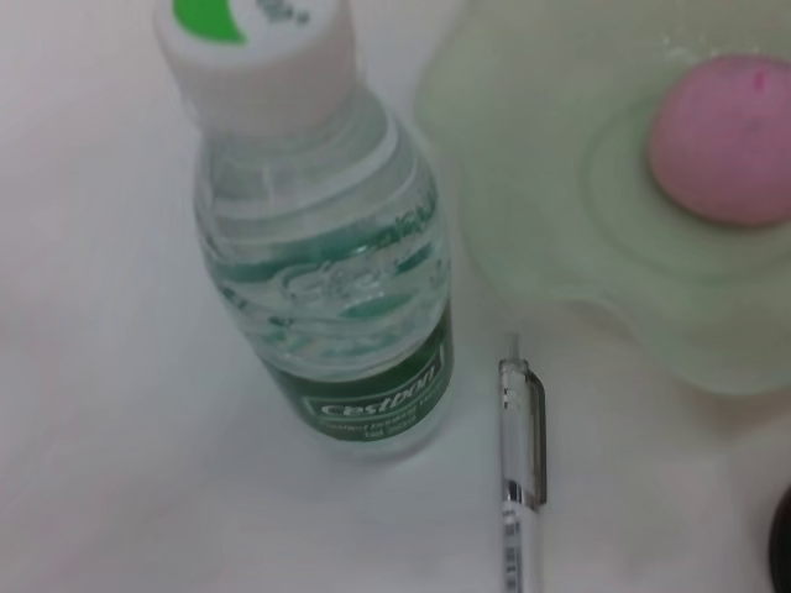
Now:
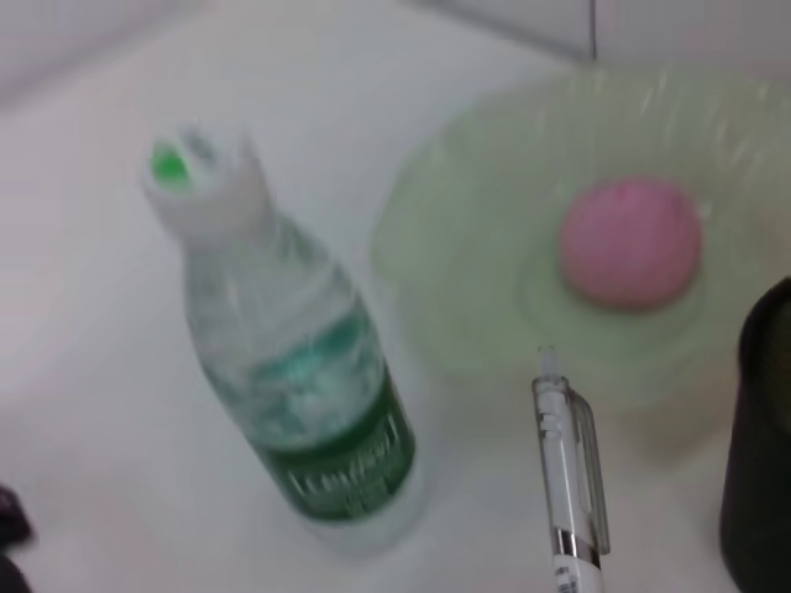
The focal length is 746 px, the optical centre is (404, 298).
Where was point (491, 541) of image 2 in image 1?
[497, 453]
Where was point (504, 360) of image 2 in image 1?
[553, 219]
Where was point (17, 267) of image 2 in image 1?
out of view
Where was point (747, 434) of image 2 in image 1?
out of view
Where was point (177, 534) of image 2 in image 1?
[111, 354]
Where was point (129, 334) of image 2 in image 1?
[65, 59]
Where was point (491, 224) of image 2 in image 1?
[576, 21]
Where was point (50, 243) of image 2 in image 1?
out of view
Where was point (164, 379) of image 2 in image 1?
[108, 137]
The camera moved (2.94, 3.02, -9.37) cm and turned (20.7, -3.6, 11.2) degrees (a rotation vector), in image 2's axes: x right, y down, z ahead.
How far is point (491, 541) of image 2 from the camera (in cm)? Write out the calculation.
Same point in image 1: (497, 453)
Lens distortion: small
With the camera's turn undone = (497, 453) rotated by (-20.7, 3.6, -11.2) degrees = (626, 743)
Parallax in y = 743 - 541 = 202 px
Pixels from centre = 743 - 298 = 445 px
Depth = (focal length * move down - pixels from centre * move ahead) / parallax = (746 * 3.02 - 445 * (-9.37)) / 202 = (2252.92 - (-4169.65)) / 202 = 6422.57 / 202 = 31.8 cm
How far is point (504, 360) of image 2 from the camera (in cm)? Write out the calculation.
Same point in image 1: (553, 219)
Lens distortion: small
With the camera's turn undone = (553, 219) rotated by (-20.7, 3.6, -11.2) degrees = (614, 458)
Parallax in x = 614 - 504 = 110 px
Pixels from centre = 614 - 404 = 210 px
Depth = (focal length * move right - pixels from centre * move ahead) / parallax = (746 * 2.94 - 210 * (-9.37)) / 110 = (2193.24 - (-1967.7)) / 110 = 4160.94 / 110 = 37.8 cm
